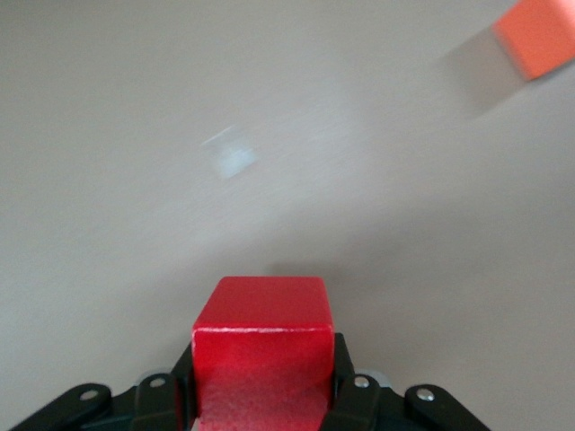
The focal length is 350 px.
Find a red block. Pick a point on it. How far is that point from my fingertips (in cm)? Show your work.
Where the fingertips would meet: at (268, 351), depth ≈ 16.4 cm
Red block: at (262, 332), depth ≈ 11.5 cm
Ahead = object depth − fingertip depth = 11.5 − 16.4 = -4.9 cm
Right of the fingertips ≈ 0.1 cm
Down from the fingertips ≈ -2.5 cm
Straight-line distance = √(ahead² + right² + down²) = √((-4.9)² + 0.1² + (-2.5)²) = 5.5 cm
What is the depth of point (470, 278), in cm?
23.7
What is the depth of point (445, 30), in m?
0.240
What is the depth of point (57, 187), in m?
0.228
